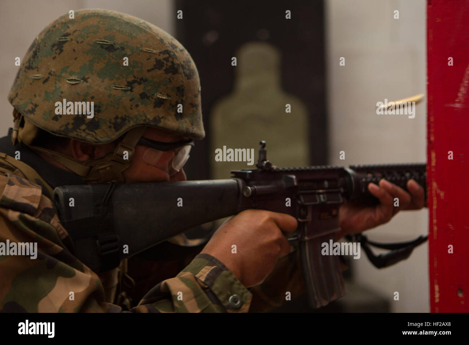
Is the camouflage helmet's width under 38 centimetres?
=> Yes
Compute the norm of the vector from the camouflage helmet at (106, 81) to the rifle at (230, 197).
=> 25.6 centimetres
